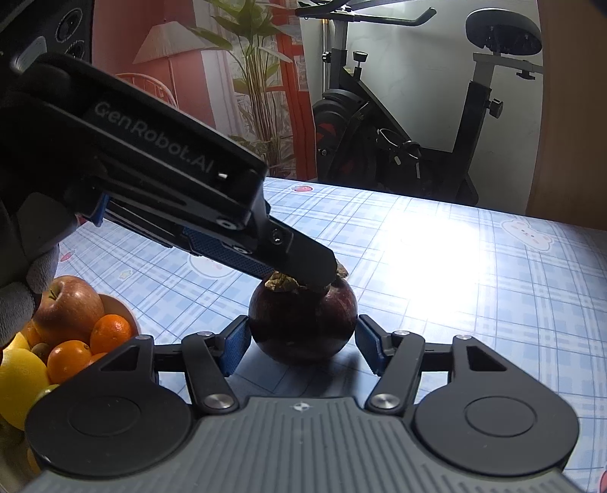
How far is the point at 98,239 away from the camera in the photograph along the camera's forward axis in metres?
0.346

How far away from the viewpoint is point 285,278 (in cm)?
12.0

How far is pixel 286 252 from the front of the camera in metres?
0.104

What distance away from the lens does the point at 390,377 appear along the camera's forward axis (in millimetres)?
67

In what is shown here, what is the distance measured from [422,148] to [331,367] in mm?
814

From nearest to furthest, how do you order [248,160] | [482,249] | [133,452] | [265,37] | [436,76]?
[133,452] → [248,160] → [482,249] → [265,37] → [436,76]

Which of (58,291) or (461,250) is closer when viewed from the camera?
(58,291)

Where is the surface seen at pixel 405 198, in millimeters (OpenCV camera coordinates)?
(124, -63, 320)

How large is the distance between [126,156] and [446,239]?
256 millimetres

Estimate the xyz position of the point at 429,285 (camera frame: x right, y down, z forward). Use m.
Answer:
(0.096, 0.025, 0.196)

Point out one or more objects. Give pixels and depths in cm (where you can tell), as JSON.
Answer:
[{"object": "black exercise bike", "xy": [396, 127]}, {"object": "yellow lemon", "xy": [21, 383]}, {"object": "brown bowl", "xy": [127, 313], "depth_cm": 17.1}, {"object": "brown dried calyx", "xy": [288, 283], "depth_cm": 11.9}, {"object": "red apple", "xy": [70, 309], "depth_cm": 14.5}]

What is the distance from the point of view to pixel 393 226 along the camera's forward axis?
0.270 metres

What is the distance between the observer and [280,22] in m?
0.761

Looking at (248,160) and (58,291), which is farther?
(58,291)

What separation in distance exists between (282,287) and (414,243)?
0.168 meters

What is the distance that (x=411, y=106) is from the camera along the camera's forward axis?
1.027 m

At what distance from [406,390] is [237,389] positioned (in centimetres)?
11.8

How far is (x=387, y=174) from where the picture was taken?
98.9cm
